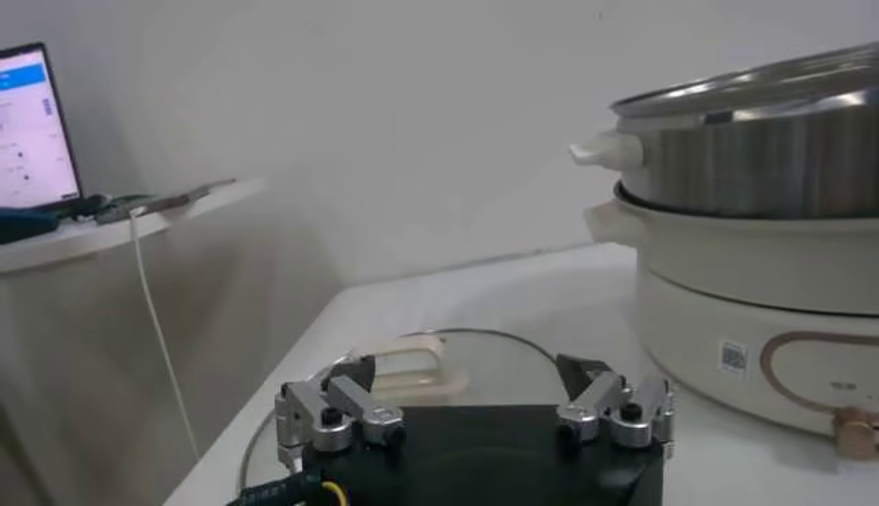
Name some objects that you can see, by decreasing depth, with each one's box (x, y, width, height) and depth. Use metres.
laptop: [0, 43, 82, 167]; 0.657 m
white electric cooker: [571, 44, 308, 415]; 0.256 m
stainless steel steamer pot: [571, 43, 308, 176]; 0.228 m

